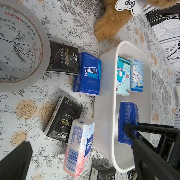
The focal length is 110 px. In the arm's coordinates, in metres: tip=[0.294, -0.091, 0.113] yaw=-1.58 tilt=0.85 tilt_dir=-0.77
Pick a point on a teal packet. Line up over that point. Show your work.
Teal packet: at (123, 76)
Going straight down, the gripper lands at: (39, 122)
Offset right in the image ~ 0.145 m
Offset up in the image ~ 0.076 m
Image right, in the arm's axes = (cos(yaw), sin(yaw)) = (cos(-1.58), sin(-1.58)) = (-0.009, -1.000)
Image up, in the arm's axes = (-sin(yaw), cos(yaw)) = (1.000, -0.009)
Move = offset right * image right + offset up * image up = 0.145 * (-0.009, -1.000) + 0.076 * (1.000, -0.009) = (0.075, -0.146) m
Goal = tip + move = (0.294, -0.091) + (0.075, -0.146) = (0.369, -0.237) m
Length of the move = sqrt(0.075**2 + (-0.146)**2) = 0.164 m
Already lined up (within 0.02 m)? 0.164 >= 0.02, so no
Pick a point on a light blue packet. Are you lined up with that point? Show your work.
Light blue packet: at (136, 75)
Going straight down, the gripper lands at: (39, 122)
Offset right in the image ~ 0.197 m
Offset up in the image ~ 0.085 m
Image right, in the arm's axes = (cos(yaw), sin(yaw)) = (cos(-1.58), sin(-1.58)) = (-0.009, -1.000)
Image up, in the arm's axes = (-sin(yaw), cos(yaw)) = (1.000, -0.009)
Move = offset right * image right + offset up * image up = 0.197 * (-0.009, -1.000) + 0.085 * (1.000, -0.009) = (0.083, -0.198) m
Goal = tip + move = (0.294, -0.091) + (0.083, -0.198) = (0.377, -0.289) m
Length of the move = sqrt(0.083**2 + (-0.198)**2) = 0.215 m
Lined up (within 0.02 m)? 0.215 >= 0.02, so no
